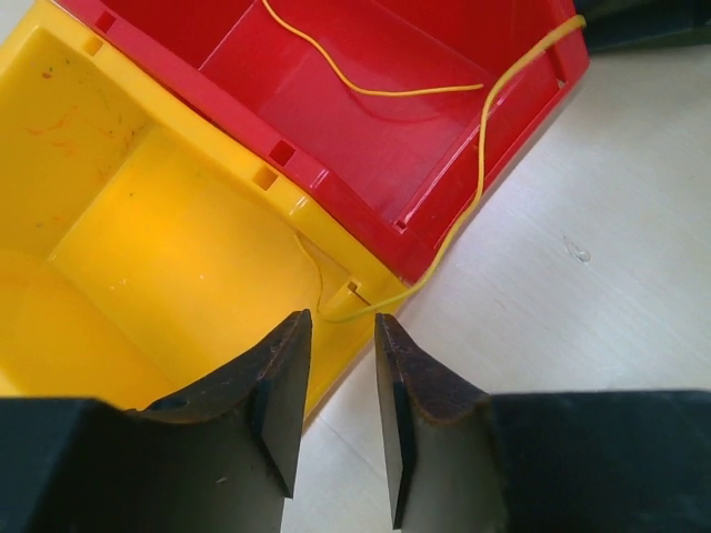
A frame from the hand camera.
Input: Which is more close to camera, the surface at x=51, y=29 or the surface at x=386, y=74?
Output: The surface at x=51, y=29
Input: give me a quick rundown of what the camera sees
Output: A red bin and a yellow bin sit side by side on a pale surface, with thin yellow cable running in and across them. Two dark gripper jaws reach in from the bottom, and another dark part at the top right is by one end of the cable.
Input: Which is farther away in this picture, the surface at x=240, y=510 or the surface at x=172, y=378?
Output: The surface at x=172, y=378
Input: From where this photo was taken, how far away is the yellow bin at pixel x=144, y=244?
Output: 8.8 in
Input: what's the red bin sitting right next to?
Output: the yellow bin
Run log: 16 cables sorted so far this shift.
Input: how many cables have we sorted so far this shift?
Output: We've sorted 16 cables so far this shift.
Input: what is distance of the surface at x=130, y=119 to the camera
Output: 8.4 in
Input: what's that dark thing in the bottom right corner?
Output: a gripper jaw
